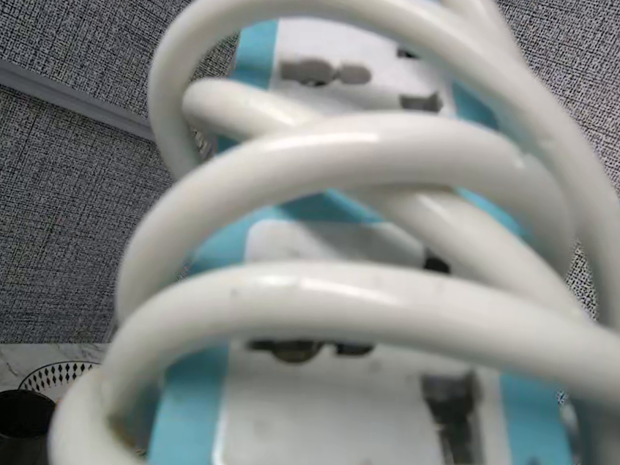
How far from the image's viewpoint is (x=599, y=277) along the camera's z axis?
0.243 feet

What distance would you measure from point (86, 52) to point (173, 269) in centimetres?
85.9

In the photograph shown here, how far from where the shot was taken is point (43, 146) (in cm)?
83.6

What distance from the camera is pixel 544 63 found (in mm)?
606

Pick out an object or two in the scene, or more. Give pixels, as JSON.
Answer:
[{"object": "white cord", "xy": [350, 300]}]

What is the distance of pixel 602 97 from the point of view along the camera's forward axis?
0.553 m

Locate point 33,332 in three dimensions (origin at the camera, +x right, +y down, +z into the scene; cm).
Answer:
(-50.6, 17.3, 95.9)

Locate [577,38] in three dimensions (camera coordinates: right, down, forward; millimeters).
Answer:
(333, -224, 582)

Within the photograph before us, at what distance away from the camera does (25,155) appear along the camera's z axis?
827mm

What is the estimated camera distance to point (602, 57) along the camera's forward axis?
1.836 ft

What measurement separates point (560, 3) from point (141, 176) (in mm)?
750

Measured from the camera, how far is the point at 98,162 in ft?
2.961

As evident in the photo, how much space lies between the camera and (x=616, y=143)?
53.4 centimetres
